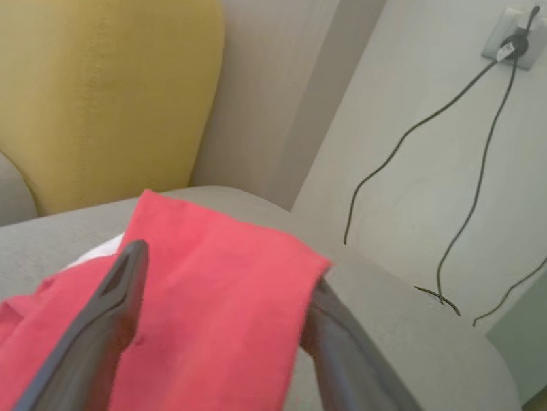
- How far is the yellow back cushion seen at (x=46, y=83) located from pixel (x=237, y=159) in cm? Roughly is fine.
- 37 centimeters
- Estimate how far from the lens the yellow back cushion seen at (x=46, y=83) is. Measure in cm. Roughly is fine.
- 42 centimeters
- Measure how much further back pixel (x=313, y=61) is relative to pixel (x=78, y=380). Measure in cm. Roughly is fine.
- 54 centimeters
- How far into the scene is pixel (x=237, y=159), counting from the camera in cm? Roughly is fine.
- 69 centimeters
